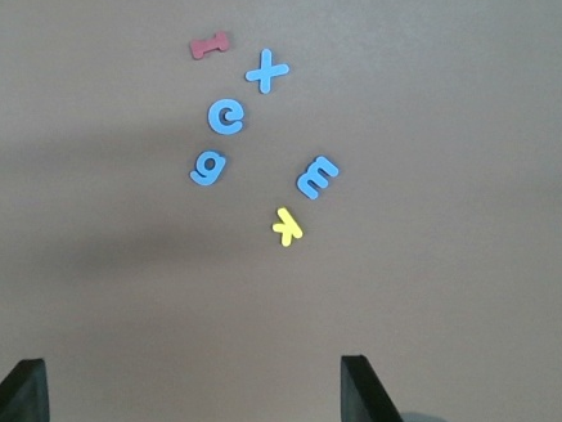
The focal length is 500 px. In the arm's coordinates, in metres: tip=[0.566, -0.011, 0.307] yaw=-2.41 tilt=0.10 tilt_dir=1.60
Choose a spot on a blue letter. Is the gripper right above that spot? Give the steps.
Blue letter: pixel (206, 174)
Going straight down, the gripper lands at: (235, 182)
Offset right in the picture ≈ -0.027 m
Offset up in the picture ≈ 0.009 m
Picture right, in the arm's axes = (cos(yaw), sin(yaw)) = (cos(-2.41), sin(-2.41)) = (-0.744, -0.668)
Picture up, in the arm's axes = (-sin(yaw), cos(yaw)) = (0.668, -0.744)
Move = offset right × picture right + offset up × picture up = -0.027 × (-0.744, -0.668) + 0.009 × (0.668, -0.744) = (0.026, 0.011) m
Goal = tip + move = (0.566, -0.011) + (0.026, 0.011) = (0.592, 0.000) m
Distance to move = √(0.026² + 0.011²) = 0.028 m
Lined up (within 0.02 m)? 0.028 ≥ 0.02, so no
